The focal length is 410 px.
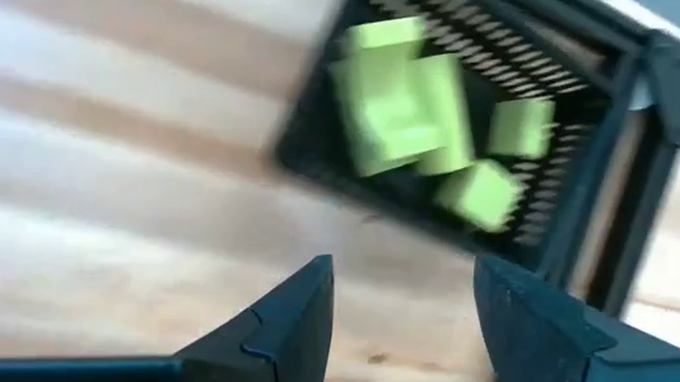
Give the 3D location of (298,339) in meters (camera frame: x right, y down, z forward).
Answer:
(-0.007, 0.026, 0.073)

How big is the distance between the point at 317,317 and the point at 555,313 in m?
0.04

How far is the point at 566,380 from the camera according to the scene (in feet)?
0.20

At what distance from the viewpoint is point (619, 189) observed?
0.28m

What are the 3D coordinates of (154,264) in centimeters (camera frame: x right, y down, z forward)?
(-9.5, 3.8, 21.9)

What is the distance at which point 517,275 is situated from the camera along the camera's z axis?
87mm

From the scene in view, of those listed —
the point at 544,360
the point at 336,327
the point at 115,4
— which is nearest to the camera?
the point at 544,360

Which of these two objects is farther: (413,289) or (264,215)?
(413,289)

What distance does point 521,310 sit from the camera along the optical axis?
7.5 cm

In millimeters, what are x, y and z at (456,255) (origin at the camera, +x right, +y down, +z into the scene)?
(76, 42, 263)

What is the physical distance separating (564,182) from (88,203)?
246 mm

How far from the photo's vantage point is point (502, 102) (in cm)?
24.9

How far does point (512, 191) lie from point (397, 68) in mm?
96

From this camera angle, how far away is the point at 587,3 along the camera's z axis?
0.775ft

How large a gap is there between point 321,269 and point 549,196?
178 millimetres

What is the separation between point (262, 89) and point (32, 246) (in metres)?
0.13

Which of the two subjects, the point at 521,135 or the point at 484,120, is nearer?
the point at 521,135

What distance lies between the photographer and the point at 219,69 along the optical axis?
0.705ft

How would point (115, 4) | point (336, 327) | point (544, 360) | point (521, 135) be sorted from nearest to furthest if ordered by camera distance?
point (544, 360) → point (115, 4) → point (521, 135) → point (336, 327)

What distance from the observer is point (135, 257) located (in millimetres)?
216

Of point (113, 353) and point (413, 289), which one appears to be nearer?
point (113, 353)

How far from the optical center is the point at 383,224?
247 millimetres

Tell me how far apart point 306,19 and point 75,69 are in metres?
0.11
